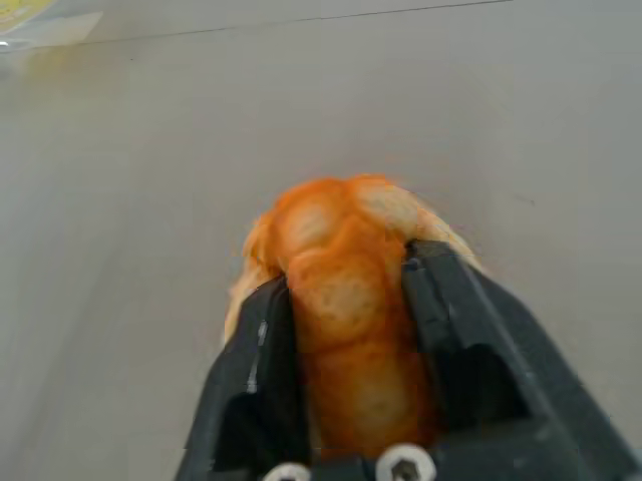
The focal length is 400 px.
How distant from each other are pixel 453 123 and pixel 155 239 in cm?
12.8

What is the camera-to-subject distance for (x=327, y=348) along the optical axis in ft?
0.249

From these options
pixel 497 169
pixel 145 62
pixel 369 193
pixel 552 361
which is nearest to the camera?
pixel 552 361

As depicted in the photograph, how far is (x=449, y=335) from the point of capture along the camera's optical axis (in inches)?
2.45

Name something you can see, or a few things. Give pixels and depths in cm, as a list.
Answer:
- orange snack [346,300]: 7.6 cm

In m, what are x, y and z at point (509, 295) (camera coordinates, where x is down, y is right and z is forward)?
(0.009, 0.032, 0.066)

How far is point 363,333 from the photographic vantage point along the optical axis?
75 mm

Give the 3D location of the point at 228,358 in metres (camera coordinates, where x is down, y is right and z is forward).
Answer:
(0.021, -0.016, 0.068)

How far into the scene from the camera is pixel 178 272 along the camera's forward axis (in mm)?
148

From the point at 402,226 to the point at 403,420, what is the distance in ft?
0.130

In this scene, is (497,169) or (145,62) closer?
(497,169)

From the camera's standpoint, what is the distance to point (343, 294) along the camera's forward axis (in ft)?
0.250

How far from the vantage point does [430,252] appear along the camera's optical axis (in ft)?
0.263

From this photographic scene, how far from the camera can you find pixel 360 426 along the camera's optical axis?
0.237ft

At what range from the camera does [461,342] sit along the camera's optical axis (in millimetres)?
60

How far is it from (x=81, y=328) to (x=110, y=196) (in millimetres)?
64

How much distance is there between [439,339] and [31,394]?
0.141m

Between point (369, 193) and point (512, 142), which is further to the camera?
point (512, 142)
